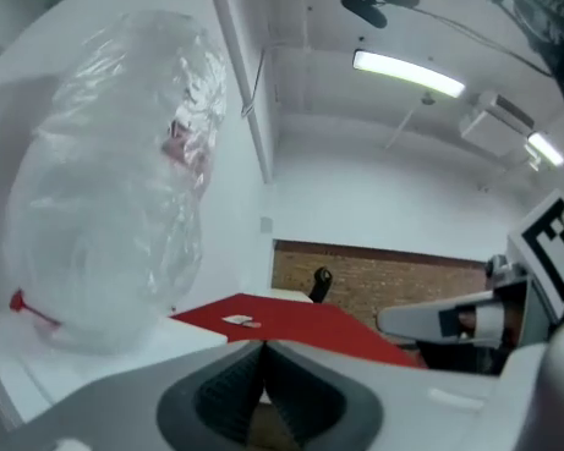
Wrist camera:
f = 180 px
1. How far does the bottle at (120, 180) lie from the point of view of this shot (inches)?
5 in
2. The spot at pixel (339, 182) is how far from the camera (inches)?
96 in
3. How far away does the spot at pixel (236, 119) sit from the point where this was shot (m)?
1.07 m
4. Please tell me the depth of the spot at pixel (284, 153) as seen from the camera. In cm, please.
256 cm
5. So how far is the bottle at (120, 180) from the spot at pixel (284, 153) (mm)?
2628 mm
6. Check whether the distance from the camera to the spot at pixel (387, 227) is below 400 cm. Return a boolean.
true
